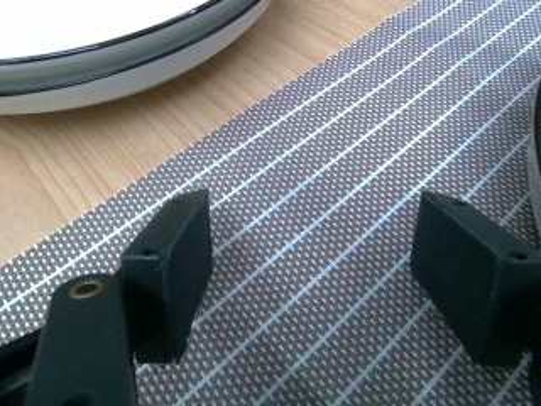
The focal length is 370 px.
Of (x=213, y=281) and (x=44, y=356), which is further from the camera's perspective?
(x=213, y=281)

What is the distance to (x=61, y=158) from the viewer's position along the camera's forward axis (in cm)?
12.7

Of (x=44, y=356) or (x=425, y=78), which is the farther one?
(x=425, y=78)

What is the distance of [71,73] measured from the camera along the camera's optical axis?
0.10m

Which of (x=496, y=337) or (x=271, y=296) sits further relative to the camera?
(x=271, y=296)

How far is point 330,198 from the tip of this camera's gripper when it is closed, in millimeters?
12

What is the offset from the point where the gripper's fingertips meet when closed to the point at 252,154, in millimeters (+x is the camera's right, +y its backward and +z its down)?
(-17, -14, -23)

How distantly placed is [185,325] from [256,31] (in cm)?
13.2

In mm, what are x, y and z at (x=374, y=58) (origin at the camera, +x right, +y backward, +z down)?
(43, -150, -59)

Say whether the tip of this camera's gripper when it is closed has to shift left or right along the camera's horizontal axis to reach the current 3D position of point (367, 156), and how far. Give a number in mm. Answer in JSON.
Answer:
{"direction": "right", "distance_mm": 22}

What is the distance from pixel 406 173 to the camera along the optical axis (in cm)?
12.1

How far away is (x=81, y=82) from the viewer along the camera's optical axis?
101mm

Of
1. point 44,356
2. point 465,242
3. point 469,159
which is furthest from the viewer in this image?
point 469,159

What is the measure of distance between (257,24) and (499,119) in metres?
0.11

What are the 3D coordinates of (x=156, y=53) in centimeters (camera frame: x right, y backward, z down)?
(-3.2, -10.4, -4.2)

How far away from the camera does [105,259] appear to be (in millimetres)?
108

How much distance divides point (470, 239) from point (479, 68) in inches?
4.22

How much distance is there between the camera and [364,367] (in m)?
0.09

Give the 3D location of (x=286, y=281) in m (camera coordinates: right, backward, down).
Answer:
(0.005, -0.104, 0.022)

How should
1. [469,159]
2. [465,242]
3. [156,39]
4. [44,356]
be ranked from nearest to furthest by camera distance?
[44,356]
[465,242]
[156,39]
[469,159]

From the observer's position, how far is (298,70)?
14.7 cm

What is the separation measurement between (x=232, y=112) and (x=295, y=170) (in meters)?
0.03

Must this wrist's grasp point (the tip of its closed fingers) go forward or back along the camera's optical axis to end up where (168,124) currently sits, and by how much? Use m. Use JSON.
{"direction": "forward", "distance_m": 0.022}

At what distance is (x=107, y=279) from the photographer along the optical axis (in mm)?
63

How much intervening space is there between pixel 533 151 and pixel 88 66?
0.12m

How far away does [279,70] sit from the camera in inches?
5.78
